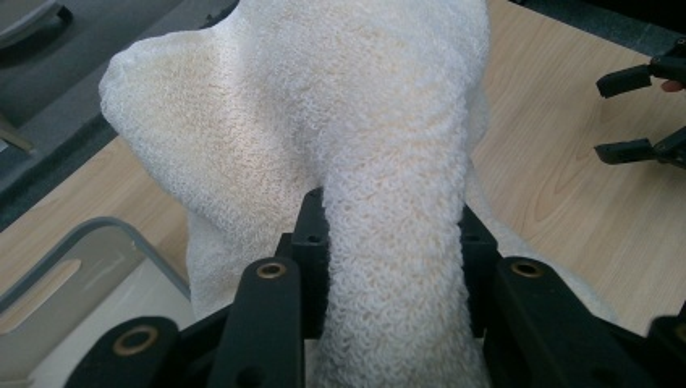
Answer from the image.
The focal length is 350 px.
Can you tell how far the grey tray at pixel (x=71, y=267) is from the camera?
31.1 centimeters.
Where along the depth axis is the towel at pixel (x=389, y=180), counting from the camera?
8.3 centimeters.
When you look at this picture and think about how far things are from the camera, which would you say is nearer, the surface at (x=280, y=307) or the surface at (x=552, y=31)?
The surface at (x=280, y=307).
